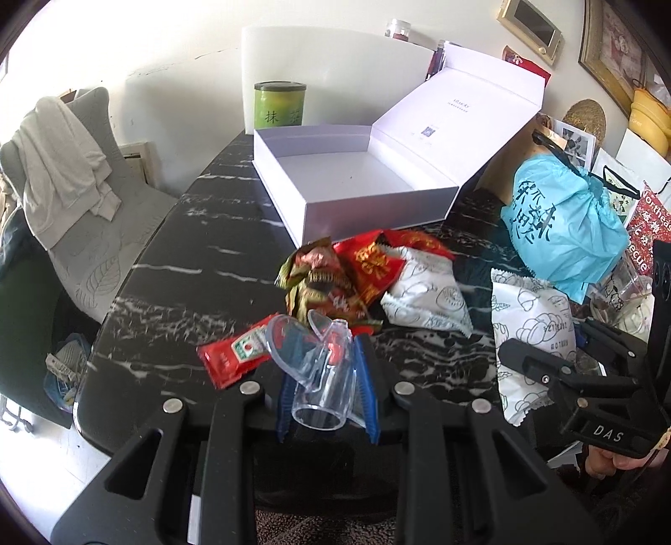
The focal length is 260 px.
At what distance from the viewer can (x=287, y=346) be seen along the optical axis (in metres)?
0.093

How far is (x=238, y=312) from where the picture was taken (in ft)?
0.682

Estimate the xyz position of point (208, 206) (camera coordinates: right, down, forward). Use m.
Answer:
(-0.152, -0.080, 0.298)

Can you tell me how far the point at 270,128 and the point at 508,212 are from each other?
1.331 feet

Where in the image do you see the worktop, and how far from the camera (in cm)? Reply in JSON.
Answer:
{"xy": [176, 268], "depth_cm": 22.8}

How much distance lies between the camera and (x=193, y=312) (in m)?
0.199

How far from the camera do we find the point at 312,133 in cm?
38.8

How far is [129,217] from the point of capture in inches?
24.18

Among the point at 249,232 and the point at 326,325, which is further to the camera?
the point at 249,232

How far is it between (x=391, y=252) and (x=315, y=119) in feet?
1.202

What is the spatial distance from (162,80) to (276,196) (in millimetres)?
695

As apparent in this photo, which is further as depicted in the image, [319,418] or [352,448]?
[352,448]

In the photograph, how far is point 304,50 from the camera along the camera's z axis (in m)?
0.319

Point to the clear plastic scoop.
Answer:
(313, 371)

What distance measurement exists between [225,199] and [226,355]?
0.707 ft

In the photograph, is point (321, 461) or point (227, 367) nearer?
point (321, 461)

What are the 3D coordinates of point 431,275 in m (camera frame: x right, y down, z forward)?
(0.083, 0.005, 0.195)

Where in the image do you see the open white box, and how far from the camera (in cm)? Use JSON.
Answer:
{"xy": [357, 176], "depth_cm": 38.2}

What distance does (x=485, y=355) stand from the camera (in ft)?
0.670

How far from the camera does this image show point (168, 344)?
6.92 inches
